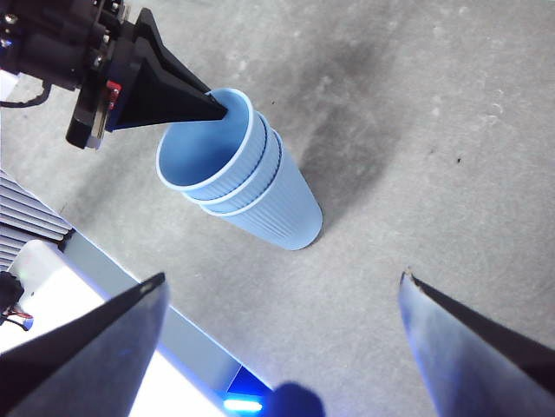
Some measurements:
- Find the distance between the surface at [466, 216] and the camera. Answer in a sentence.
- The scene depth at the surface at [466, 216] is 12.8 inches.
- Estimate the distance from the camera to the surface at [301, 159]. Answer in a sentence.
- The range from the camera to the surface at [301, 159] is 16.2 inches.
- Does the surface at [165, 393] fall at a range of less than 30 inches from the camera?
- Yes.
